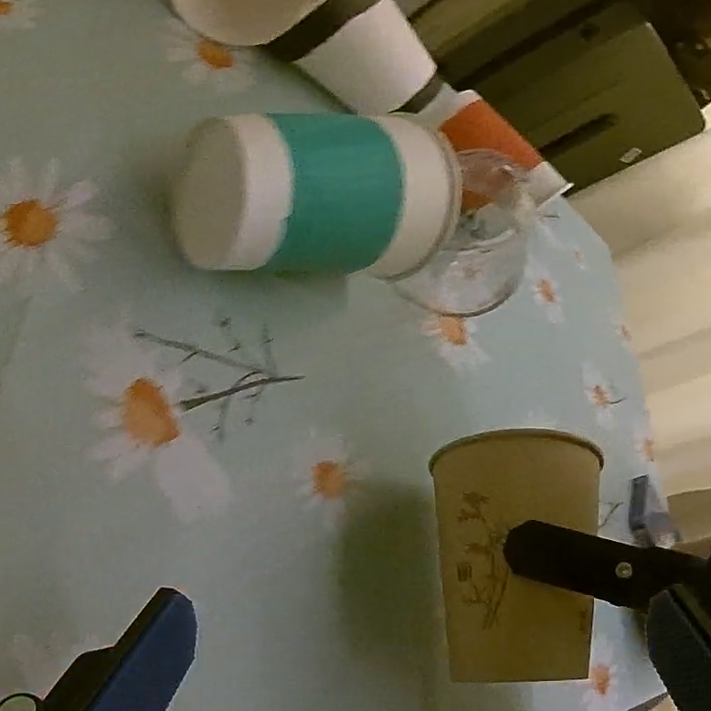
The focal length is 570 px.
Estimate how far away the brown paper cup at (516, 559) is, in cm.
19.2
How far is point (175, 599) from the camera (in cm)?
10.2
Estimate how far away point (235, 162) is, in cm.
15.0
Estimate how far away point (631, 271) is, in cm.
111.7
